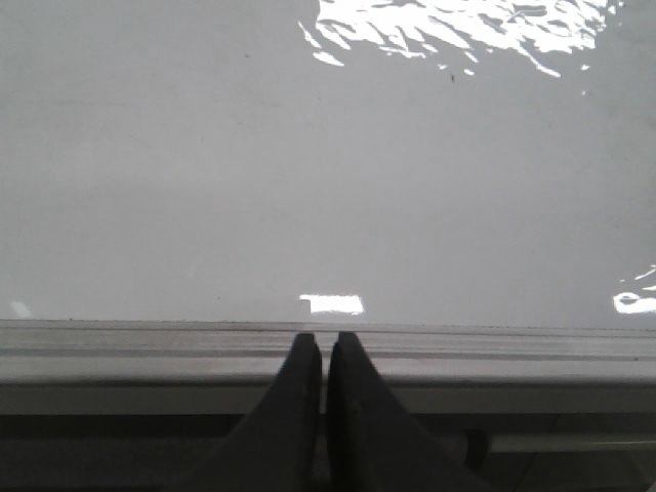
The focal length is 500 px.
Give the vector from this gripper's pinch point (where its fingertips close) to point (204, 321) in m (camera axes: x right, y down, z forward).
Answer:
(-0.042, 0.000, 0.058)

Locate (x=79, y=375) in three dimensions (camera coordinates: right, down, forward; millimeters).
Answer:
(-77, 46, 158)

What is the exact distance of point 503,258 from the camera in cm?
19.1

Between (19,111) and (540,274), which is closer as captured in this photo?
(19,111)

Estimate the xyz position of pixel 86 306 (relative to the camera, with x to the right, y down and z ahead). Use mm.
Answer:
(-81, 27, 170)

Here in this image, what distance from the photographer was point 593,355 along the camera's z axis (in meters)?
0.188

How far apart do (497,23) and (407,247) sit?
95 millimetres

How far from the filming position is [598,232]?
0.197 meters

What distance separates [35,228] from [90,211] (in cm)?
1.8

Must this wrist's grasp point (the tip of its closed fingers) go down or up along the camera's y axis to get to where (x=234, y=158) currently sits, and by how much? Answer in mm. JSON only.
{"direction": "up", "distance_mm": 57}

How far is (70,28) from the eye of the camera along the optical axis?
17.6 centimetres

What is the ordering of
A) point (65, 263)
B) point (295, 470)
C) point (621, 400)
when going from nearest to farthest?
point (295, 470) < point (65, 263) < point (621, 400)

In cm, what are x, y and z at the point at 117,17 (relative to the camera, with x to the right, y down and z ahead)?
(-7.4, -7.2, 17.8)

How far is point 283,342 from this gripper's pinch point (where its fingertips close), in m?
0.059

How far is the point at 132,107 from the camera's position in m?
0.177

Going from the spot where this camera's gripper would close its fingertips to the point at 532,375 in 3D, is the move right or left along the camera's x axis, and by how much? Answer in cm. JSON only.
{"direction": "right", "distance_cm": 7.3}

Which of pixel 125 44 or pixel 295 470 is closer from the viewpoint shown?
pixel 295 470

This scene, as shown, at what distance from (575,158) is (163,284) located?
0.529ft

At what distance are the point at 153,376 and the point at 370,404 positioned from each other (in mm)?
102

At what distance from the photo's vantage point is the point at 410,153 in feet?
0.622

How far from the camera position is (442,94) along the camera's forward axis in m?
0.193

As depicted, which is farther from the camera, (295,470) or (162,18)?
(162,18)

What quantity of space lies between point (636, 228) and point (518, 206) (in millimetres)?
49

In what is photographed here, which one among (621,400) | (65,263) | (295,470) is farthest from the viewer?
(621,400)

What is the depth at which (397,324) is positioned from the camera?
0.602 ft

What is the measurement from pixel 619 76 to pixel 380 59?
0.319 ft

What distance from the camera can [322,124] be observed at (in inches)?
7.32
